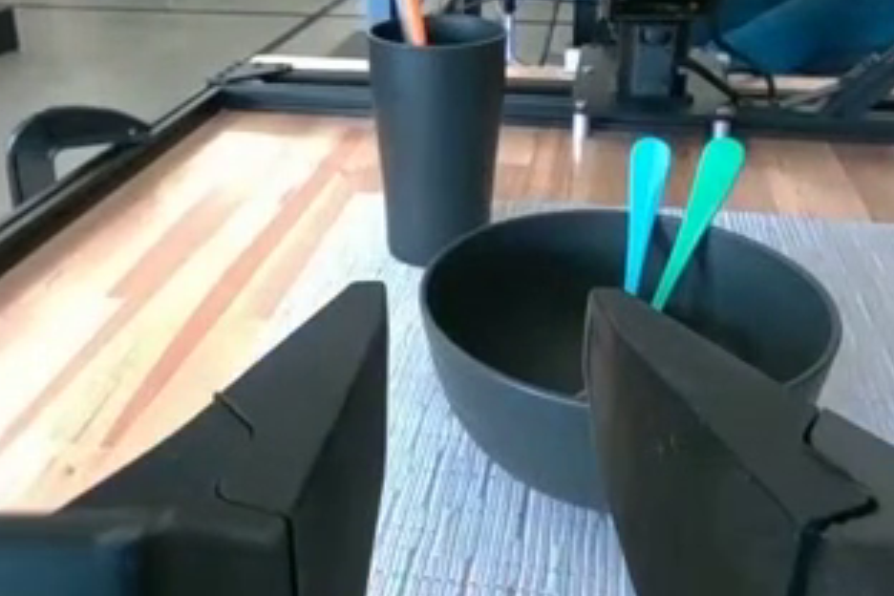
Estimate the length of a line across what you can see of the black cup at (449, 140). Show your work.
Physical span ≈ 6.5 cm
Edges: (379, 140), (497, 140)
Span in the image = 497 - 379 = 118 px
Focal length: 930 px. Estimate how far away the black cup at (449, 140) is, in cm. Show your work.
Distance = focal length × physical span / span in the image = 930 × 6.5 / 118 = 51.2 cm
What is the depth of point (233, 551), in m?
0.047
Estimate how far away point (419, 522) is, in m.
0.345
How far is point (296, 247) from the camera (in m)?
0.566
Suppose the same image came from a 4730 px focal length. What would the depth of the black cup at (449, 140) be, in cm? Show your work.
Distance = focal length × physical span / span in the image = 4730 × 6.5 / 118 = 260.6 cm
